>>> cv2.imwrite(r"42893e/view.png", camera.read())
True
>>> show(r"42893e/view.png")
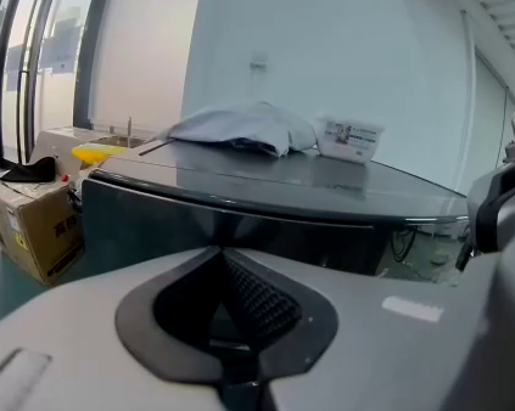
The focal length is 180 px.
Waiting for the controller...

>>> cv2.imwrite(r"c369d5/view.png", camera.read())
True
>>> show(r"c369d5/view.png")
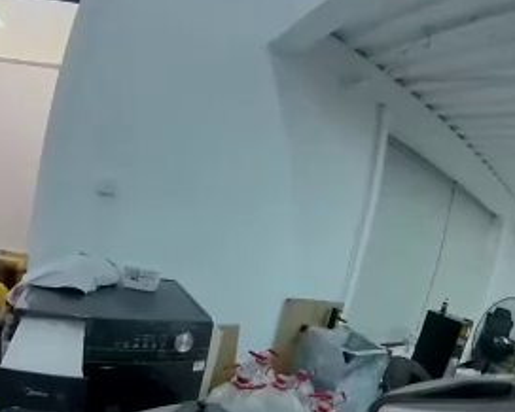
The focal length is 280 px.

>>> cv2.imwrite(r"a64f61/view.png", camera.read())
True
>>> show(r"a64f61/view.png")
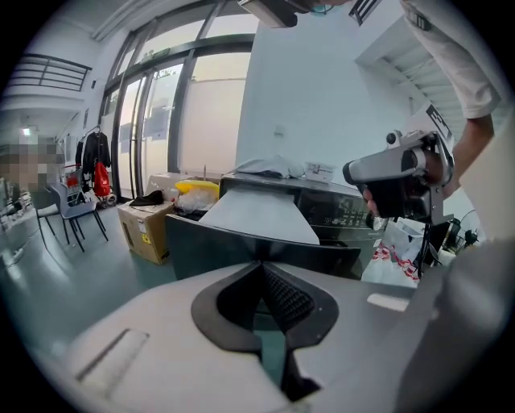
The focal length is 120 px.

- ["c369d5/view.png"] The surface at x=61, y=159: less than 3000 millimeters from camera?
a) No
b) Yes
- b
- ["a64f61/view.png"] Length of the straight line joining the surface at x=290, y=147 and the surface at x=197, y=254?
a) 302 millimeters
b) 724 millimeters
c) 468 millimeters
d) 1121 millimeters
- d
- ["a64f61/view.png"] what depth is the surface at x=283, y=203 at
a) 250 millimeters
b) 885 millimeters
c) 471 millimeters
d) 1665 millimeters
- a
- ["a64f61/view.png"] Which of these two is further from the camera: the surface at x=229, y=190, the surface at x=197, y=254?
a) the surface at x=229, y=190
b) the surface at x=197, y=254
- a
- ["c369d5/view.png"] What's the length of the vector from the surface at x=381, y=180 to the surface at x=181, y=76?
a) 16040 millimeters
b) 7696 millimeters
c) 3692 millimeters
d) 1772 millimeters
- d
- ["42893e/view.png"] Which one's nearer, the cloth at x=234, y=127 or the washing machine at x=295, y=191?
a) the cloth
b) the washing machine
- b
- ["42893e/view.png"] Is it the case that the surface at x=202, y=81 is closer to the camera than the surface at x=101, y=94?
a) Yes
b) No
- a
